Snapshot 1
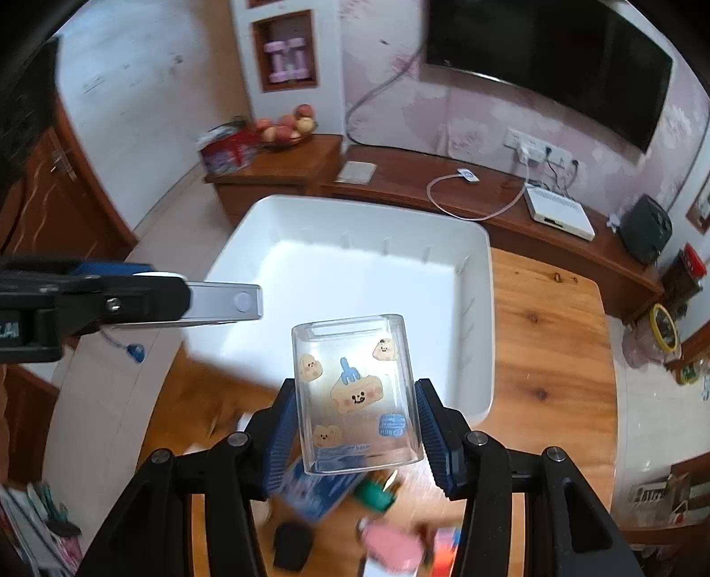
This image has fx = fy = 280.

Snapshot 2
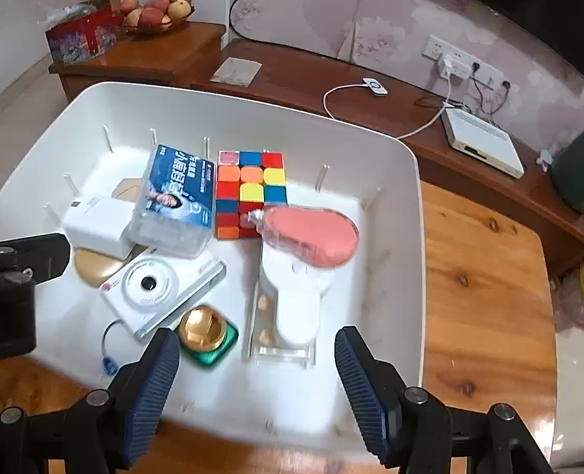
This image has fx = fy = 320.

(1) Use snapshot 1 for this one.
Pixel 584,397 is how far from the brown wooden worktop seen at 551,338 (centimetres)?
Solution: approx. 9.9cm
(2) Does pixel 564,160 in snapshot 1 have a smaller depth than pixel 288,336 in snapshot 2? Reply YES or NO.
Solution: NO
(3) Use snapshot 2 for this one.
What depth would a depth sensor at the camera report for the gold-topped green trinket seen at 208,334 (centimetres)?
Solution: approx. 18.6cm
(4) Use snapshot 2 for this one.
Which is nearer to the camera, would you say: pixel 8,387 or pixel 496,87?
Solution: pixel 8,387
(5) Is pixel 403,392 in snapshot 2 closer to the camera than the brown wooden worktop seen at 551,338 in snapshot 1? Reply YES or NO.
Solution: YES
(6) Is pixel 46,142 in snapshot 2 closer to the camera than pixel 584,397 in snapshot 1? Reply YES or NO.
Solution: YES
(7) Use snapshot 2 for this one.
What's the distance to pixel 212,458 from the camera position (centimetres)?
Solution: approx. 17.8cm
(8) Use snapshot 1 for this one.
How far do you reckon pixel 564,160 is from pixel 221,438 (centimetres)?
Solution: approx. 146.7cm
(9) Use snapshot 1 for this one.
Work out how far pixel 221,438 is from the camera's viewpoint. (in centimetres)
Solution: approx. 25.2cm
